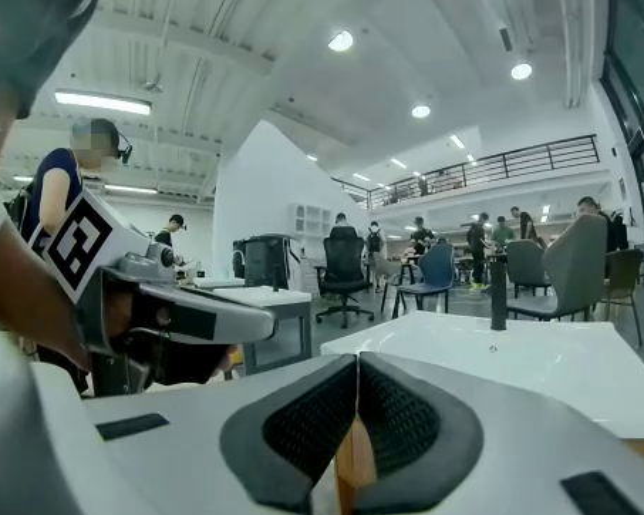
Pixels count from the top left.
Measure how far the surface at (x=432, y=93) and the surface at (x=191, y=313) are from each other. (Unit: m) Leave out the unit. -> 6.77
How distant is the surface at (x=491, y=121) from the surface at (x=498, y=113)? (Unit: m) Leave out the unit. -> 0.31
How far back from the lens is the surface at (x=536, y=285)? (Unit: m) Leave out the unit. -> 1.27
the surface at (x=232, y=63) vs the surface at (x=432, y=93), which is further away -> surface at (x=432, y=93)
